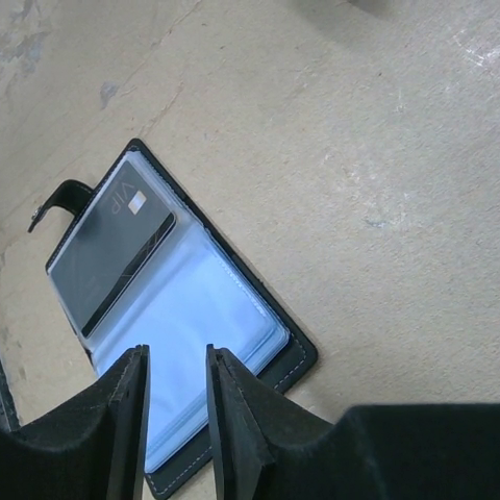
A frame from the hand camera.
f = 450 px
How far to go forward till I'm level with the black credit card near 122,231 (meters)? That'd be 0.093m.
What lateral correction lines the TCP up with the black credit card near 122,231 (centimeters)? About 3.1cm to the left, I think.
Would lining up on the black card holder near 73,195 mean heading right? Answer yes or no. no
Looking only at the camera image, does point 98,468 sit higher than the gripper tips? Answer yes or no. No.
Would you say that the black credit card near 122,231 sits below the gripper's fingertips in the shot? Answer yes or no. No.
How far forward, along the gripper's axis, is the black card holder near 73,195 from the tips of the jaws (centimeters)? 13.3cm forward.
